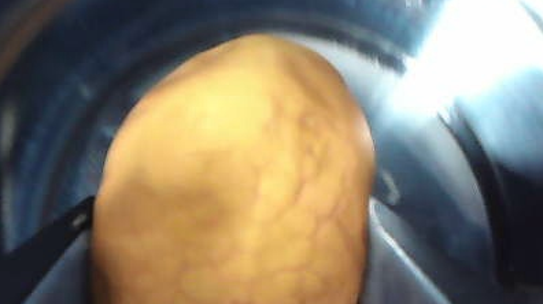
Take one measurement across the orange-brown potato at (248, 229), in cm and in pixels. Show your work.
Actual size ~ 4.8 cm
Endpoints: (93, 229), (364, 229)
Size in pixels = 364 - 93 = 271 px
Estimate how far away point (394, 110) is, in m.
0.18
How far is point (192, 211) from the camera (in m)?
0.10
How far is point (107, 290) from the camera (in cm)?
10.6
